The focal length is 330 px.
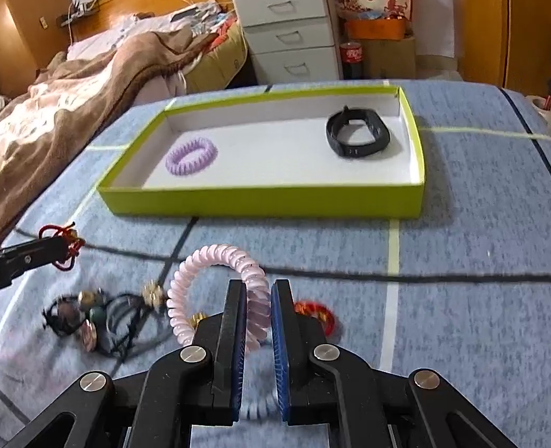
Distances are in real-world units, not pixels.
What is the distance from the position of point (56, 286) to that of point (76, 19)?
7.761 feet

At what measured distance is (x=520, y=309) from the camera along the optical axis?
145 millimetres

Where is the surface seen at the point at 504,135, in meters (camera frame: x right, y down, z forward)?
(0.225, -0.082, 0.249)

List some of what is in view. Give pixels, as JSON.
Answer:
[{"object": "pale pink coil hair tie", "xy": [205, 277]}]

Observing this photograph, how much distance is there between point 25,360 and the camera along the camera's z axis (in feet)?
0.594

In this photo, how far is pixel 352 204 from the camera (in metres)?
0.212

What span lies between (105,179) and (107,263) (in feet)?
0.286

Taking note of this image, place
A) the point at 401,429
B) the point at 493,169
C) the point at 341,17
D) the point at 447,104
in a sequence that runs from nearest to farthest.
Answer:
the point at 401,429, the point at 493,169, the point at 447,104, the point at 341,17

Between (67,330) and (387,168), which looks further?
(387,168)

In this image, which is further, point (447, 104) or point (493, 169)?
point (447, 104)

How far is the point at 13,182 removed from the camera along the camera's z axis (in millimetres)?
546

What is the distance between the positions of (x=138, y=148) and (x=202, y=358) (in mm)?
304

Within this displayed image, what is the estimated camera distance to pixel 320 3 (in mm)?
1040

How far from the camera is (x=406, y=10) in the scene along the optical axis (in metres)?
1.182

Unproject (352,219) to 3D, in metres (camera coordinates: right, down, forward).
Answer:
(0.054, -0.003, 0.223)

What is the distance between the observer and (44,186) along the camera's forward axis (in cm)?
53.6

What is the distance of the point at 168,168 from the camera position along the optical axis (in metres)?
0.309

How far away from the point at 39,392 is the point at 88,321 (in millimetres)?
70
